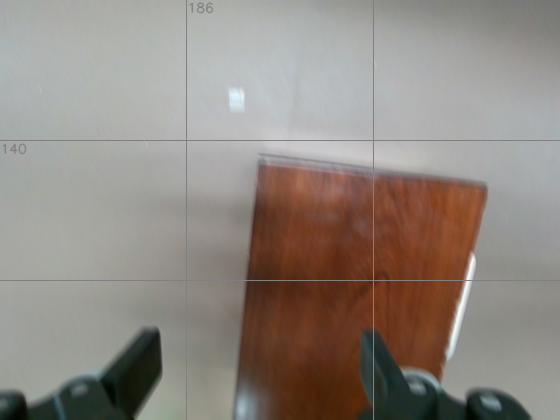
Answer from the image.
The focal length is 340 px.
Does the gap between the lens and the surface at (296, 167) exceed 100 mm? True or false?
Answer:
True
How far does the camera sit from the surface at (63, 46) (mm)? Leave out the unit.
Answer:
527
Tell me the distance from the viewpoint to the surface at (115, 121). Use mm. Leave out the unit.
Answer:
552
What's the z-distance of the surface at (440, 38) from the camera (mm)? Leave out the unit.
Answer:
535
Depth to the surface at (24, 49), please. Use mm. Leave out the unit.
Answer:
527
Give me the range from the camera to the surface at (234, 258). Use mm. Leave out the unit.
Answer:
603
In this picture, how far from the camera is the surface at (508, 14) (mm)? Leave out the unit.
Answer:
530
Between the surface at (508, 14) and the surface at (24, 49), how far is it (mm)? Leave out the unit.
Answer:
763
